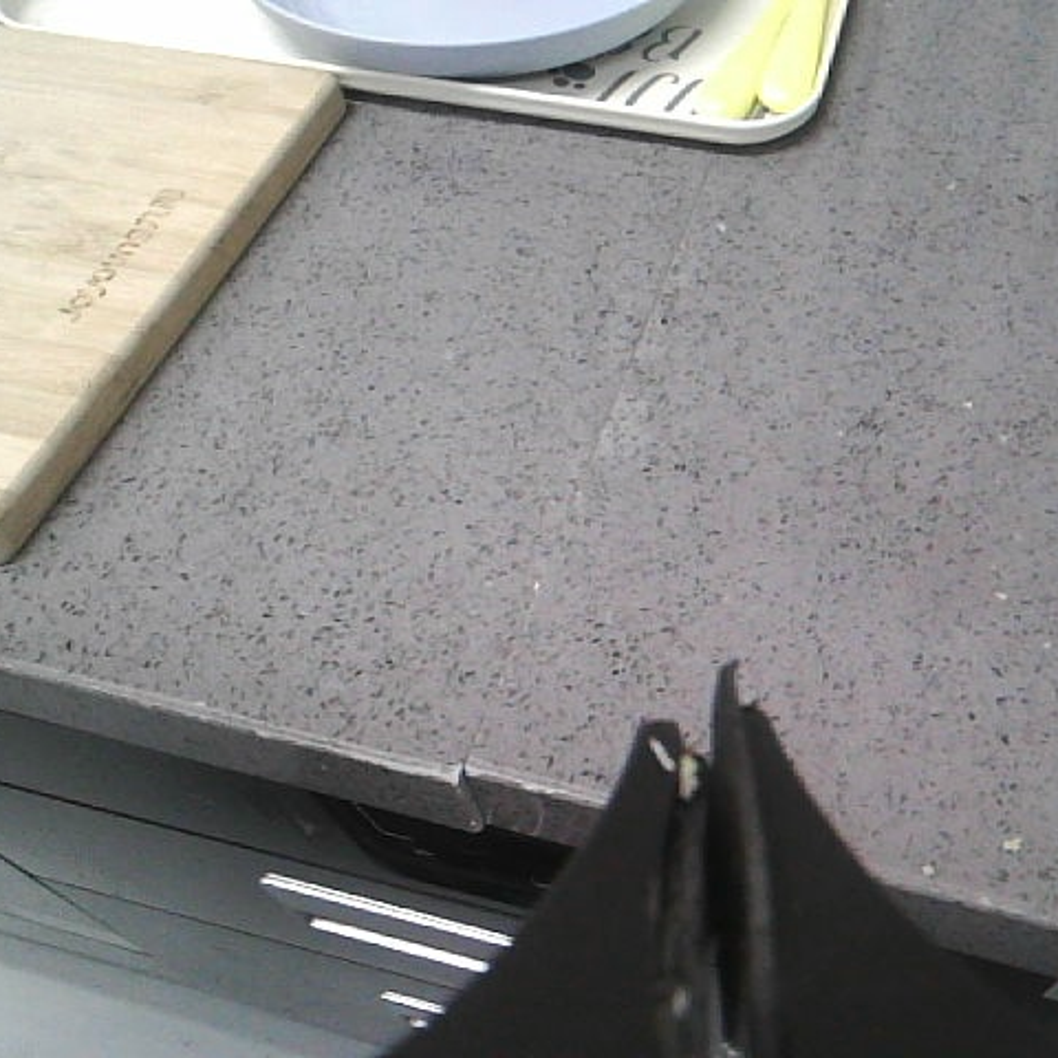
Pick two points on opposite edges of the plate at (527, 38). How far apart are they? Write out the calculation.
Real size ≈ 14.0 cm
Edge pixels: (292, 38), (631, 38)
Size in the image = 631 - 292 = 339 px
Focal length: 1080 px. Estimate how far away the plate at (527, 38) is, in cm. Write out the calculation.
Depth = focal length × real size / size in the image = 1080 × 14.0 / 339 = 44.6 cm
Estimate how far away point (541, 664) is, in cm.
30.3
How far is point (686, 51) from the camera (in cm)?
47.8
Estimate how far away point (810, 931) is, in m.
0.07
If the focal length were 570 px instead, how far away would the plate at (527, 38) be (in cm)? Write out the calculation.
Depth = focal length × real size / size in the image = 570 × 14.0 / 339 = 23.5 cm
